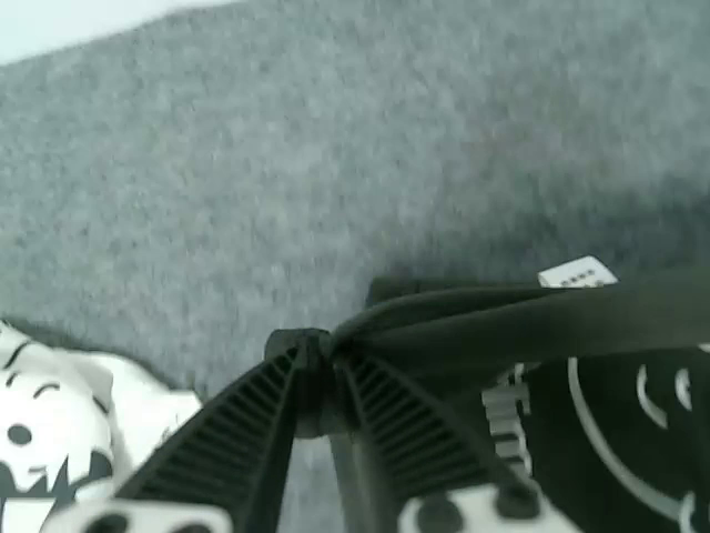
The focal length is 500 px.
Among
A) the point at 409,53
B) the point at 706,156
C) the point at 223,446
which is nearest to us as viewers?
the point at 223,446

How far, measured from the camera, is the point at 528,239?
219 mm

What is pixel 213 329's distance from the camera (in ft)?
0.77

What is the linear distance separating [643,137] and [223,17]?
22.8 cm

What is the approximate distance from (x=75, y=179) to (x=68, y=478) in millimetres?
153

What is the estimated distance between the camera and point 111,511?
7.2 cm

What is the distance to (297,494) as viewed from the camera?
0.681 ft

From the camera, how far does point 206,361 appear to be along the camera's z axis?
0.752ft

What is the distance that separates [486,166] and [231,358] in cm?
14.6

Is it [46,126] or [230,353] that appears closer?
[230,353]

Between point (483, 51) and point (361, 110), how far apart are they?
67 mm

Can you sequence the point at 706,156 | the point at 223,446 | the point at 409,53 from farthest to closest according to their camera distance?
the point at 409,53, the point at 706,156, the point at 223,446

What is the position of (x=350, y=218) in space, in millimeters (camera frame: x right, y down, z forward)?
(-2, -24, 237)

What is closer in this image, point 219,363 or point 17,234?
point 219,363

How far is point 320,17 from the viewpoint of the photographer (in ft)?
0.90

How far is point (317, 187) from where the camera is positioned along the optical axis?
0.801 ft

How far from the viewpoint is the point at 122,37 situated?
295mm

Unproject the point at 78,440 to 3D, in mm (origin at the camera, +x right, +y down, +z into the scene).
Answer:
(-112, 70, 204)

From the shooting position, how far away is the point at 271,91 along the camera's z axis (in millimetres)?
265

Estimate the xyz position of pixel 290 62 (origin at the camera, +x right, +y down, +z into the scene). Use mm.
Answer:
(-34, -110, 268)

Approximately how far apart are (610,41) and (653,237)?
0.10m
